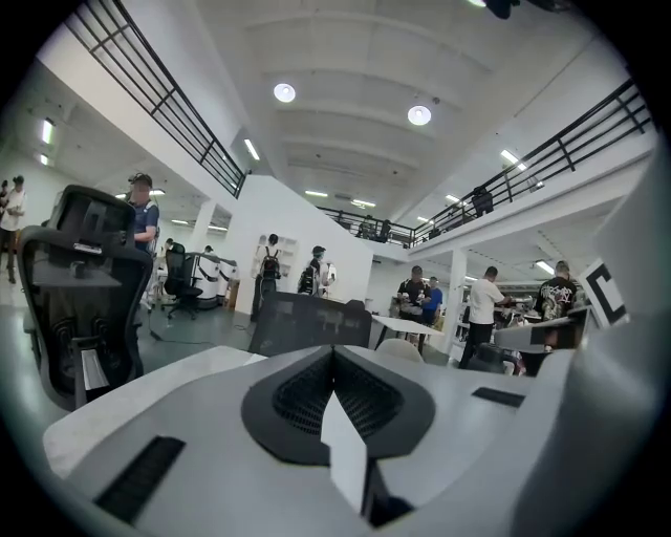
Of the spot at pixel (x=339, y=288) and the spot at pixel (x=350, y=149), the one farther from the camera is the spot at pixel (x=350, y=149).
The actual distance between the spot at pixel (x=371, y=285) and the spot at pixel (x=333, y=282) is close to 256 centimetres.
Between the spot at pixel (x=374, y=153) and the spot at pixel (x=263, y=284), the one more in the foreground is the spot at pixel (x=263, y=284).
The photo places the spot at pixel (x=333, y=282) at a depth of 360 centimetres.
The spot at pixel (x=461, y=151) has a depth from the camera of 289 centimetres.
The distance between the camera and the spot at pixel (x=371, y=285) comes out to 573 centimetres.
